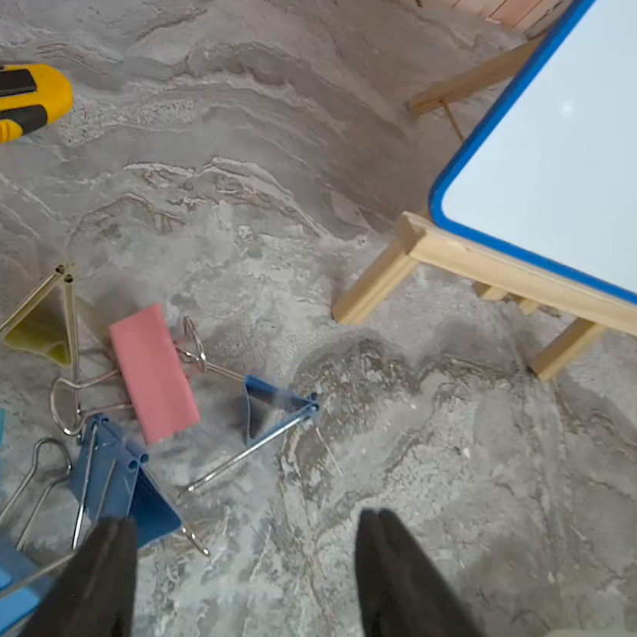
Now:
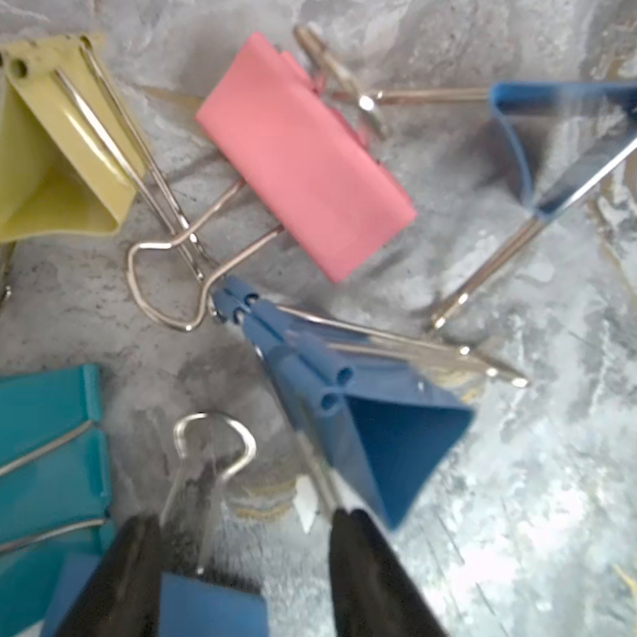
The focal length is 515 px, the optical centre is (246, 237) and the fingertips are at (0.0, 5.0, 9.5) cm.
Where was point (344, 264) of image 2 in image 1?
[155, 437]
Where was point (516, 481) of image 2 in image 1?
[201, 612]
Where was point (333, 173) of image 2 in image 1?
[168, 388]
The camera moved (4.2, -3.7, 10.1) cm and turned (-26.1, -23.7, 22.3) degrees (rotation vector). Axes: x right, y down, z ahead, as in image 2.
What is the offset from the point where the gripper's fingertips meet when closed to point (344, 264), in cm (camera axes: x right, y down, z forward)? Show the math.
Match in image 1: (155, 437)
Lens distortion: small, but non-square pixels can throw off triangulation
Estimated depth ~ 11.3 cm
Right of the camera = (x - centre x) * depth / focal length = (344 - 246) * 11.3 / 515 = 2.2 cm
Down from the camera = (y - centre y) * depth / focal length = (264 - 237) * 11.3 / 515 = 0.6 cm
Offset = (right, down, depth) - fingertips = (2.2, 0.6, 11.3) - (0.0, 5.0, 9.5) = (2.2, -4.4, 1.8) cm
Is that point where the fingertips would close? no
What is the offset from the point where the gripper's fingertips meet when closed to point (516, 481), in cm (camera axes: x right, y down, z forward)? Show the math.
Match in image 1: (201, 612)
Lens distortion: small, but non-square pixels can throw off triangulation
Estimated depth ~ 13.0 cm
Right of the camera ~ 6.9 cm
Down from the camera ~ 5.8 cm
Offset = (right, down, depth) - fingertips = (6.9, 5.8, 13.0) - (0.0, 5.0, 9.5) = (6.9, 0.8, 3.5) cm
Is that point where the fingertips would close? no
